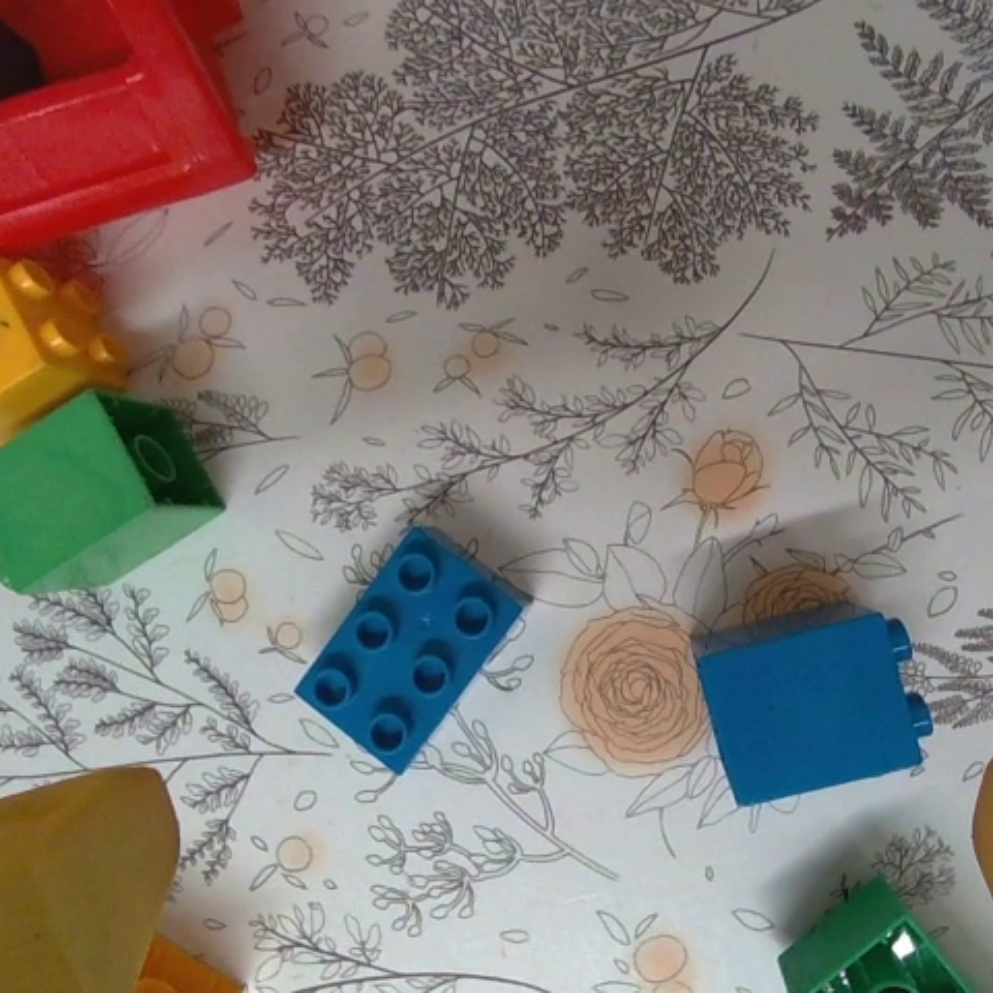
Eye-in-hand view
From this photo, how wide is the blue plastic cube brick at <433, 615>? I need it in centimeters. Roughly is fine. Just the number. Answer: 3
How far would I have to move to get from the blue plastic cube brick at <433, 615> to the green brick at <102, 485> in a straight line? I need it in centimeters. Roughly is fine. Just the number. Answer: 8
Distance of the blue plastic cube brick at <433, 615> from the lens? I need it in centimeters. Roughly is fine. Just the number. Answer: 18
